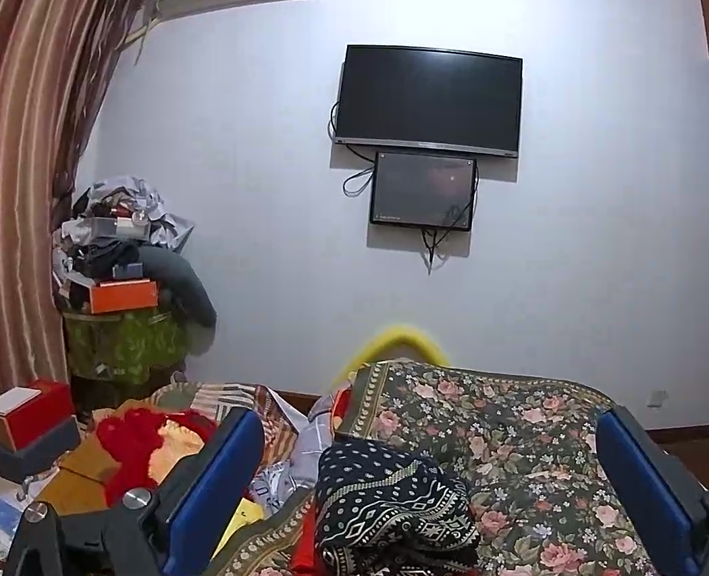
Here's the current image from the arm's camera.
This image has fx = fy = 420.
Which is nearer to the camera, would you say: the spot at [699, 208] or the spot at [419, 526]? The spot at [419, 526]
Let me check the distance from the spot at [419, 526] to the spot at [154, 29]. 2.41 metres
How far is the spot at [259, 364] beyond the spot at [201, 436] as seen from the camera? 1.15 metres
How far off is the spot at [607, 103] from whoever took this picture? 1.44 metres
